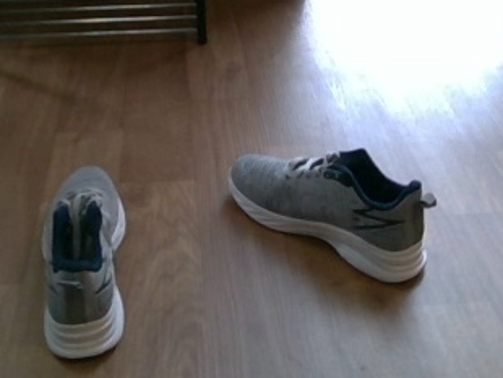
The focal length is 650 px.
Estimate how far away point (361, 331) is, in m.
0.700
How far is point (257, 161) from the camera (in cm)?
85.4
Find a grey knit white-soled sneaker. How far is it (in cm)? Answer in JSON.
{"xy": [336, 198], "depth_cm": 75.8}
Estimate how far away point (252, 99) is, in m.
1.090
